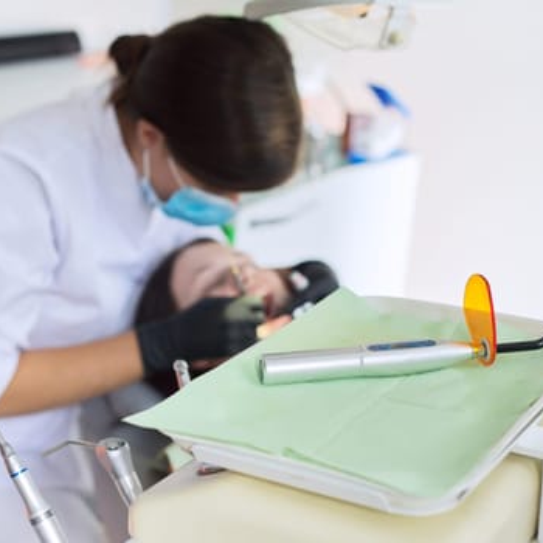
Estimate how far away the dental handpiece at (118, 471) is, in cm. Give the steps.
Opposite edges: (100, 440), (135, 501)
True size: about 5.0 cm
Size in the image = sqrt((135 - 100)^2 + (501 - 440)^2) = 70 px
Focal length: about 930 px
Distance from the camera = focal length * true size / size in the image = 930 * 5.0 / 70 = 66.4 cm
